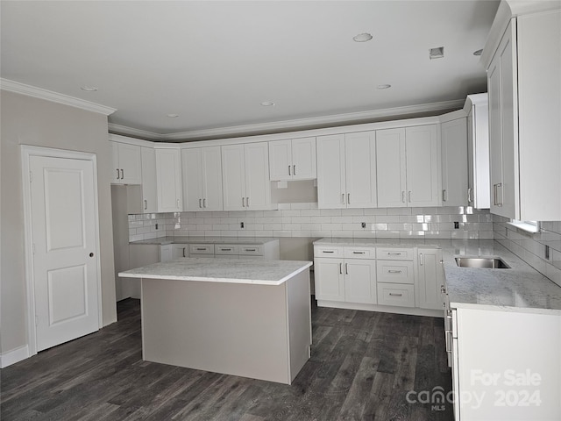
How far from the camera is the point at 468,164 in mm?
4324

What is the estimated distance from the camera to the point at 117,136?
17.0ft

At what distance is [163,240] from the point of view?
6.14 meters

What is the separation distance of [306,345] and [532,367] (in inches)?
74.6

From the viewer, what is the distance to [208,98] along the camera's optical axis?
14.3 ft

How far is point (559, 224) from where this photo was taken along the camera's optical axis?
231 centimetres

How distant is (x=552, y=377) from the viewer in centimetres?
197

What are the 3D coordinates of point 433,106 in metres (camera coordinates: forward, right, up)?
(4.91, 2.01, 1.36)

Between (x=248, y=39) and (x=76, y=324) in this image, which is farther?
(x=76, y=324)

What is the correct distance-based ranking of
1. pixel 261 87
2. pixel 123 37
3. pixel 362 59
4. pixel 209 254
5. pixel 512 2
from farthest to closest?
1. pixel 209 254
2. pixel 261 87
3. pixel 362 59
4. pixel 123 37
5. pixel 512 2

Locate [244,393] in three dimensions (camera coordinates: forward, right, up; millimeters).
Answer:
(2928, -278, -1431)

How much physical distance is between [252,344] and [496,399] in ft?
5.95

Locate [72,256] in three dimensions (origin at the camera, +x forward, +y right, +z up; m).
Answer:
(4.20, -2.34, -0.52)

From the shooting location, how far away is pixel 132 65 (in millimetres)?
3289

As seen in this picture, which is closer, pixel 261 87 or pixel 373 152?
pixel 261 87

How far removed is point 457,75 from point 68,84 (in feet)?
12.9

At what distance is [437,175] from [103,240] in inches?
168

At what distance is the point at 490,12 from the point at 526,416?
248 cm

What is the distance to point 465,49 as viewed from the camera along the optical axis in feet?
10.3

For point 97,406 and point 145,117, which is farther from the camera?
point 145,117

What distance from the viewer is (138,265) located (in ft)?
19.3

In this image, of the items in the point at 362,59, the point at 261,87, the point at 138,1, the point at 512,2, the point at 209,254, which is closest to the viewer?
the point at 512,2

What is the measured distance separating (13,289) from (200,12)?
10.3ft
